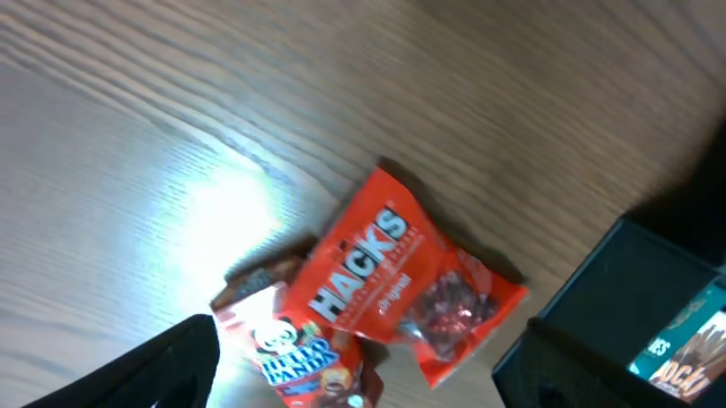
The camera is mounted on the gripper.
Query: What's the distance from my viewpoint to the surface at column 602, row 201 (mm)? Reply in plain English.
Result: The depth is 286mm.
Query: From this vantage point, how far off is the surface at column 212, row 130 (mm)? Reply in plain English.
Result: 248mm or so.
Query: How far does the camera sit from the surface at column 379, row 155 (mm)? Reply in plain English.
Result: Depth: 262mm.
